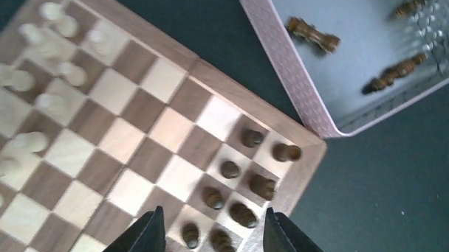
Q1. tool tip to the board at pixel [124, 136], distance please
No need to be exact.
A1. 16cm.

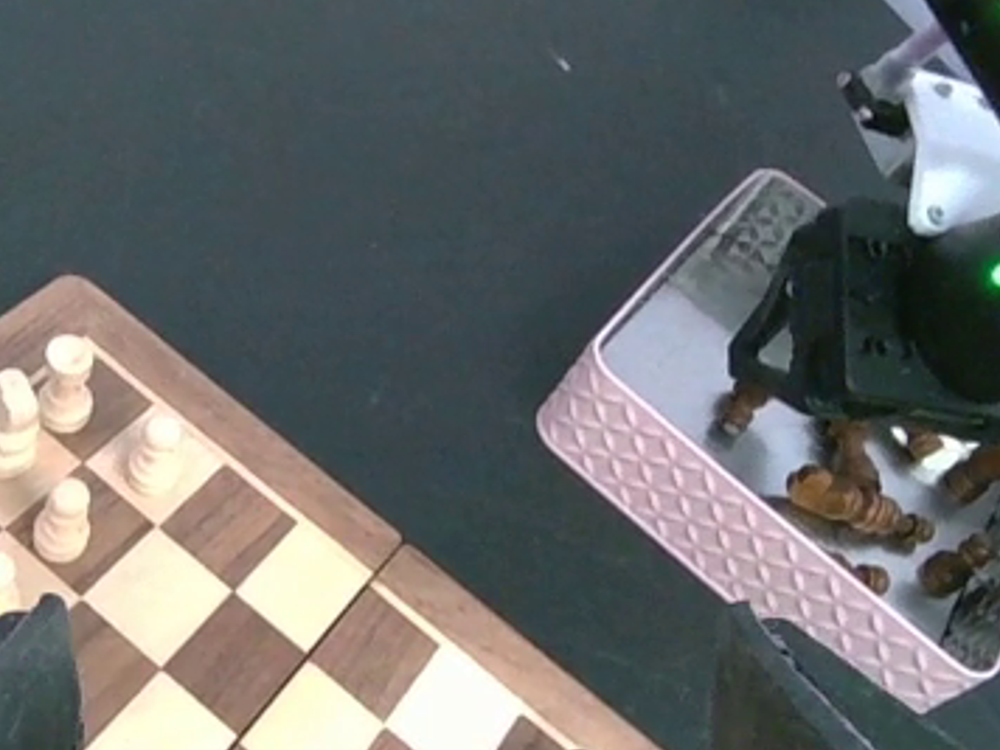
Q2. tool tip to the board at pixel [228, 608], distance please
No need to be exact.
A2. 23cm.

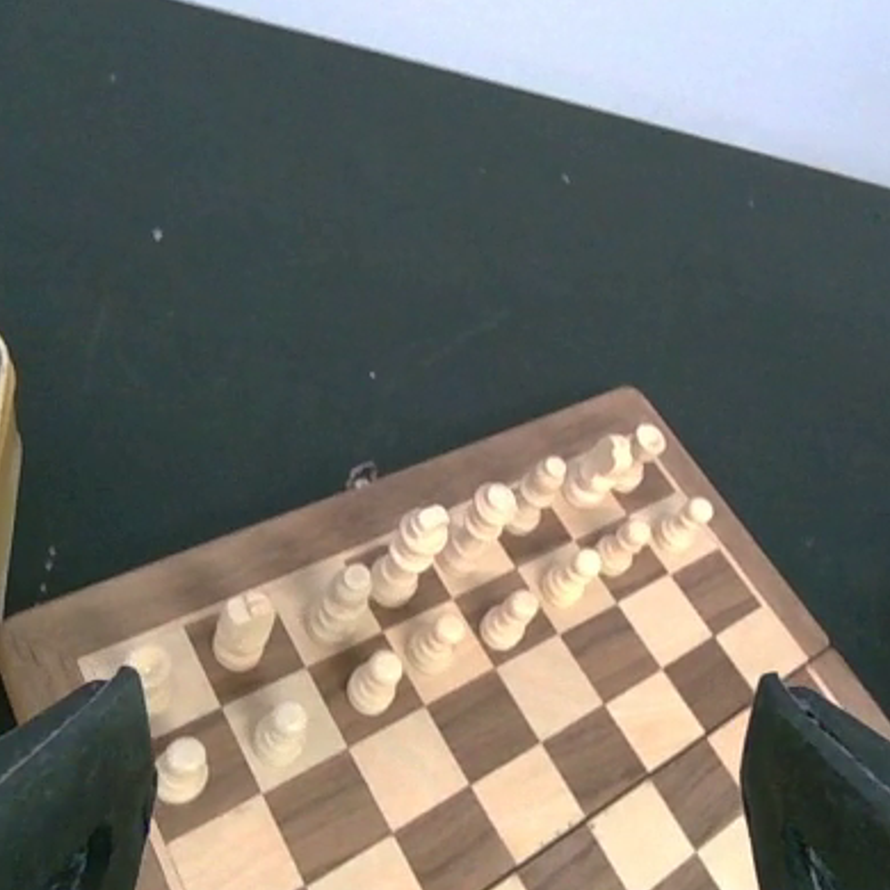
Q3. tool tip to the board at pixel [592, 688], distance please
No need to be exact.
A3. 25cm.

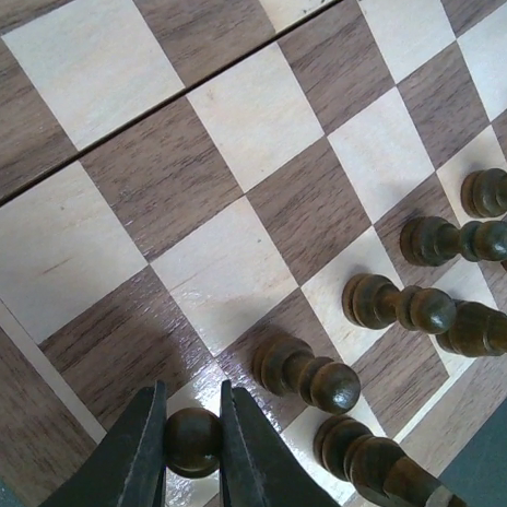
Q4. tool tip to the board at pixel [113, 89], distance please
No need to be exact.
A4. 7cm.

